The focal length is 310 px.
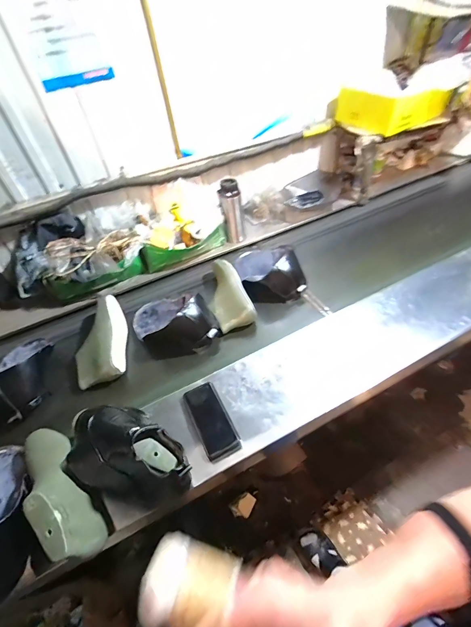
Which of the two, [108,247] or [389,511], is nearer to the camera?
[108,247]

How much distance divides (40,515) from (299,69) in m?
1.500

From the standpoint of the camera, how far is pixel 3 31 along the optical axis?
0.727 m

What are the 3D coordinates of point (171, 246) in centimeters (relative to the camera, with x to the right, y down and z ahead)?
(-22.8, -23.8, 111.7)

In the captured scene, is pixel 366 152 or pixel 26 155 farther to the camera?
pixel 366 152

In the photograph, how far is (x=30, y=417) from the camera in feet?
2.551

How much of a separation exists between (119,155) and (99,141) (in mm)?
69

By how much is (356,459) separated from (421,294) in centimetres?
79.6

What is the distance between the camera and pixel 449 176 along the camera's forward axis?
3.972 ft

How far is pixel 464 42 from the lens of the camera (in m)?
0.965

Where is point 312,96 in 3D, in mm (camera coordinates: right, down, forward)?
(297, -833, 1203)

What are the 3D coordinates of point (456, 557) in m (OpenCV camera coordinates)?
(0.203, 0.225, 0.289)

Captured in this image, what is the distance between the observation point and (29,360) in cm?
81.3

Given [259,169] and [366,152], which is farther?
[259,169]

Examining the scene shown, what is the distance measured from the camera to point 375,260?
4.614ft

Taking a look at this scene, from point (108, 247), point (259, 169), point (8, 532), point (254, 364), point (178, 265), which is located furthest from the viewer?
point (259, 169)

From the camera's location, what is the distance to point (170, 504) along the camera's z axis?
58.9 centimetres

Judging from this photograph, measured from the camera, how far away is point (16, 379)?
30.73 inches

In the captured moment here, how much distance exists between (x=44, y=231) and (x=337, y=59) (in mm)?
1188

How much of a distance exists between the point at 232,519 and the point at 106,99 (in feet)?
5.184

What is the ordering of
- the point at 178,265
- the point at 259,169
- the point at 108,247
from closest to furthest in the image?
1. the point at 108,247
2. the point at 178,265
3. the point at 259,169

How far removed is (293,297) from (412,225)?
72.1 centimetres

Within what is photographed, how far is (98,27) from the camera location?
78.5 centimetres
